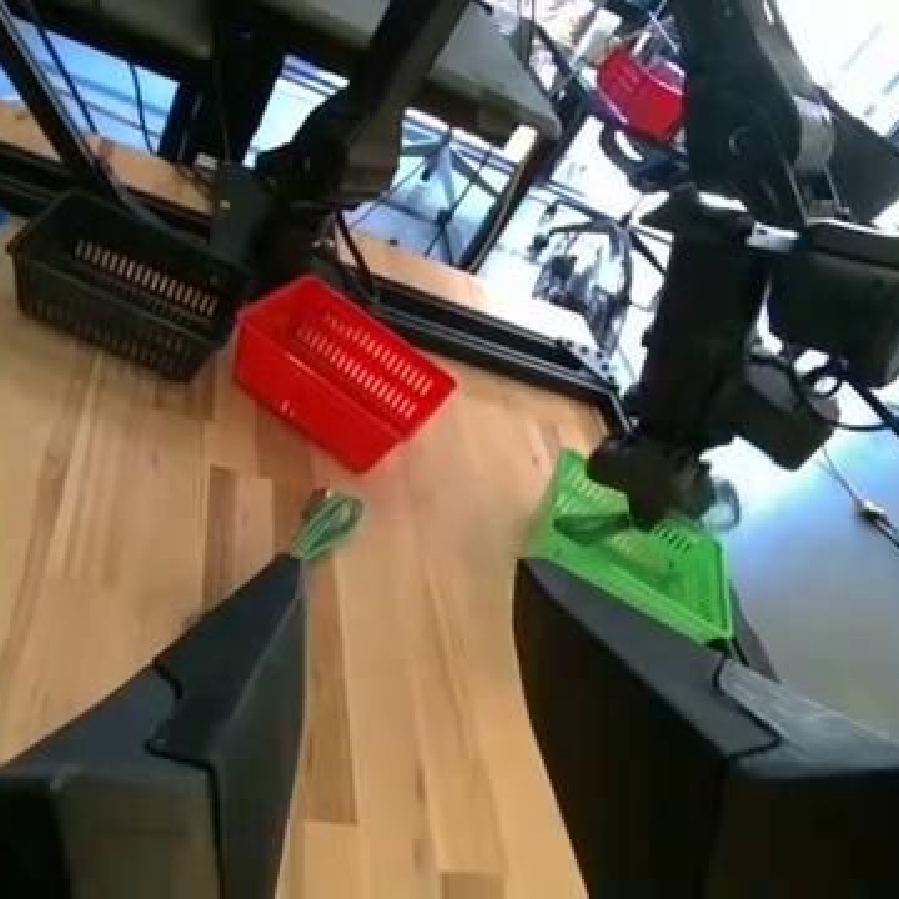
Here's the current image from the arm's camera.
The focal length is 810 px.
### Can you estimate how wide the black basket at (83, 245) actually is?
6.1 inches

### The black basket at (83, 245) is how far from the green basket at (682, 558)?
21.3 inches

